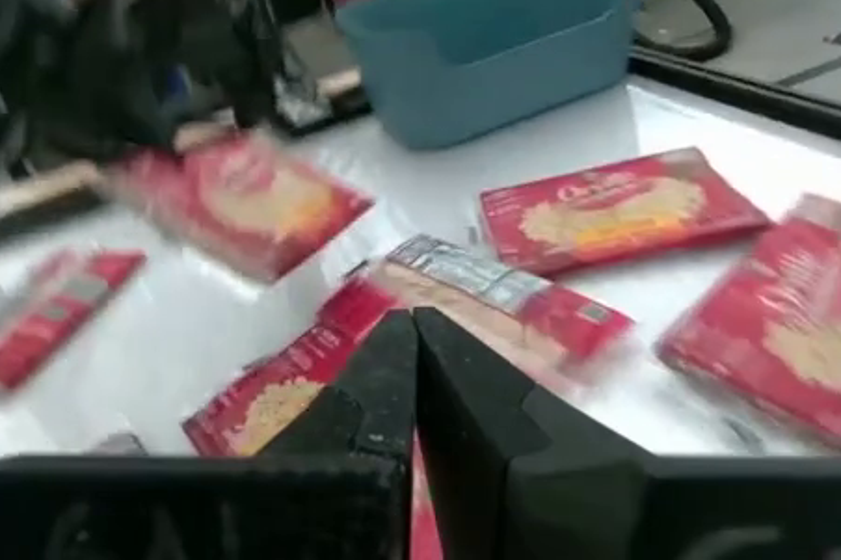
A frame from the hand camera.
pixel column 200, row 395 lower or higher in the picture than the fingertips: lower
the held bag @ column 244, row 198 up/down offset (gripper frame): down by 4 cm
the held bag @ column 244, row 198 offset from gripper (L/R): left by 7 cm
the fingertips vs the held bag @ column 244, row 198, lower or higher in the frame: lower
